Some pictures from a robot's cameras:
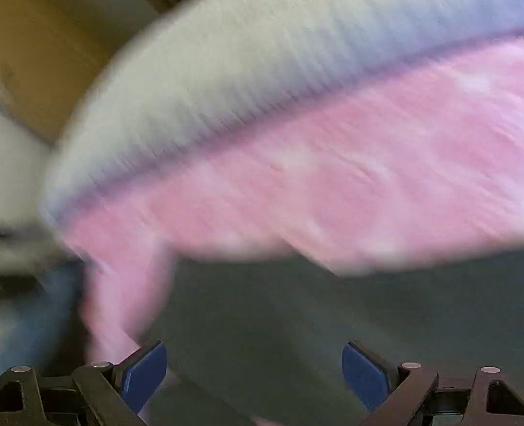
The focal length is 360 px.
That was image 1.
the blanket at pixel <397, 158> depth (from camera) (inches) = 15
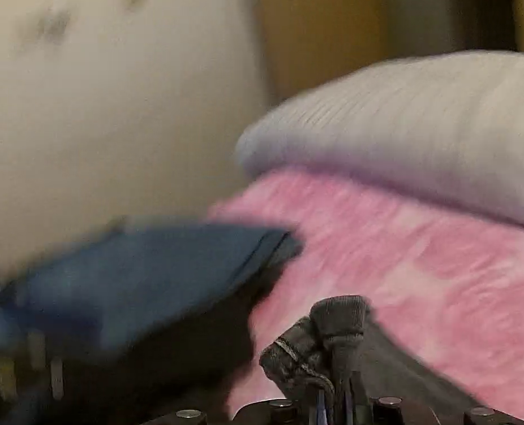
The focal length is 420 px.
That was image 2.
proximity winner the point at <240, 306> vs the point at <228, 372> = point at <228, 372>
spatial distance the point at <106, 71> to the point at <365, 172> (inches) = 41
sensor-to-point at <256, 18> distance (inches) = 63
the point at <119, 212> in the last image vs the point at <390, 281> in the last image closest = point at <390, 281> in the last image
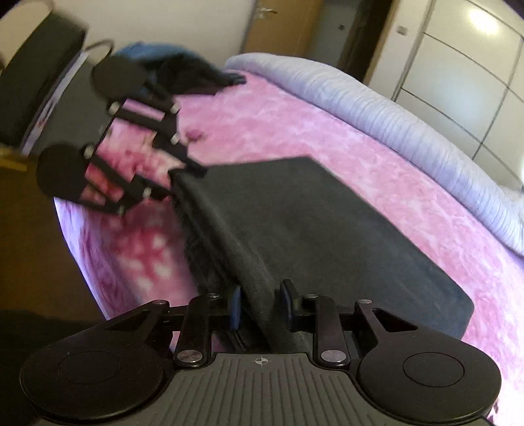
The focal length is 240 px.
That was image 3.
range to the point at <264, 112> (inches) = 23
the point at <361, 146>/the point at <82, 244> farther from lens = point at <361, 146>
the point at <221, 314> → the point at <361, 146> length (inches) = 26
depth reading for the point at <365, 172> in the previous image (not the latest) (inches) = 24
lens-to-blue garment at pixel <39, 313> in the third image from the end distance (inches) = 20
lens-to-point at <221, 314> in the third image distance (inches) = 4
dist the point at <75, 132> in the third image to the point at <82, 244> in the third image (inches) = 5
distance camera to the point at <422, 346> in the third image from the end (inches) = 10
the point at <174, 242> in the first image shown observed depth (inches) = 21
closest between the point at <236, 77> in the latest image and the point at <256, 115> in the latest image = point at <256, 115> in the latest image
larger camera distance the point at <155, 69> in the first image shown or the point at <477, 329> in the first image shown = point at <155, 69> in the first image shown
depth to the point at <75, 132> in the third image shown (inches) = 5
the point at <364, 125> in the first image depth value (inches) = 17
